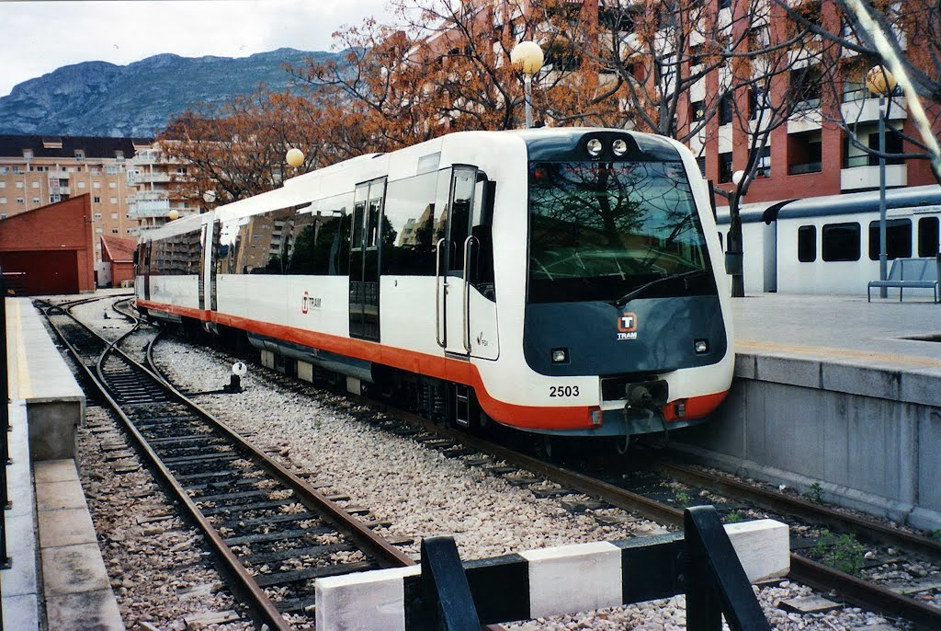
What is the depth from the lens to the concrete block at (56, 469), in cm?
768.0
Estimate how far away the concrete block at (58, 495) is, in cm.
686.7
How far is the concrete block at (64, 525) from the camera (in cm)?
602.7
